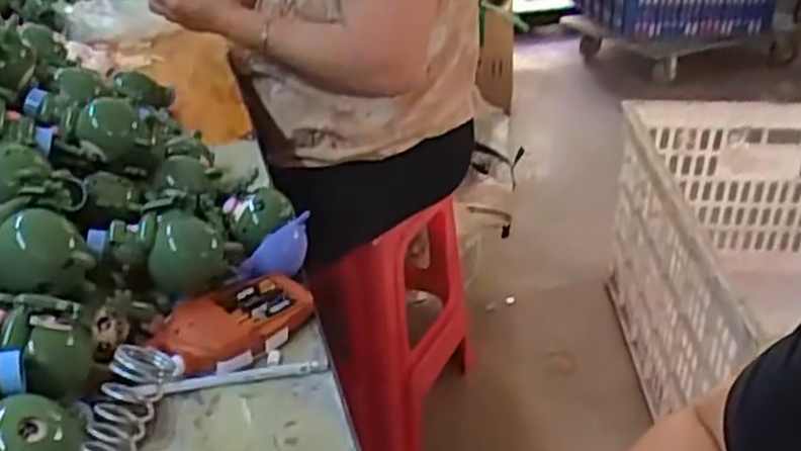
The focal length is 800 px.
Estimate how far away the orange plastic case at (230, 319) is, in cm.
57.7
